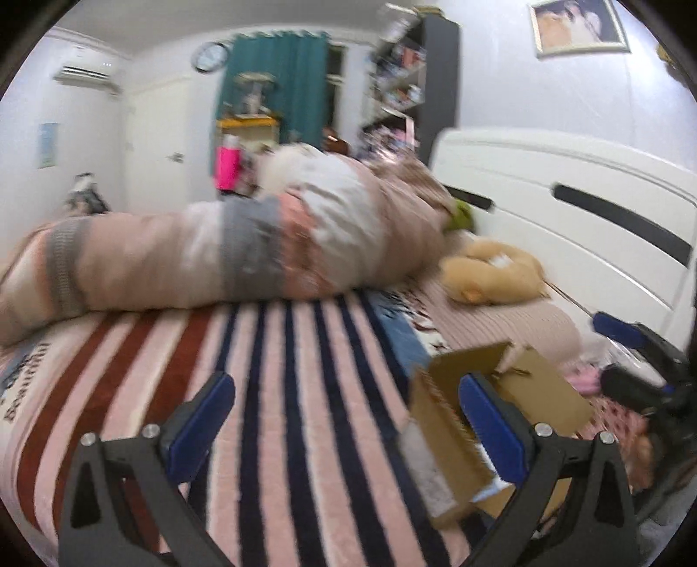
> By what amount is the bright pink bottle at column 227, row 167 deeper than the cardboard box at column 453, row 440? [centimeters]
By about 198.4 cm.
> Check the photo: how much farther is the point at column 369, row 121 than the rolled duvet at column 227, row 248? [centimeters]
Approximately 169.1 cm.
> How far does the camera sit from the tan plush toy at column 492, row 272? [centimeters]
56.1 cm.
